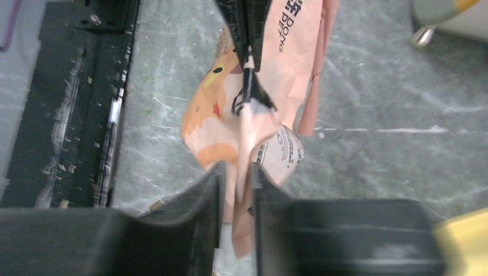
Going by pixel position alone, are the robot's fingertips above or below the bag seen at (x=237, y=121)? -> below
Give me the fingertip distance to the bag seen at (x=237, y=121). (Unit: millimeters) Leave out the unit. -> 28
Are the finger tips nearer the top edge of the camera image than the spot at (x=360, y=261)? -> yes
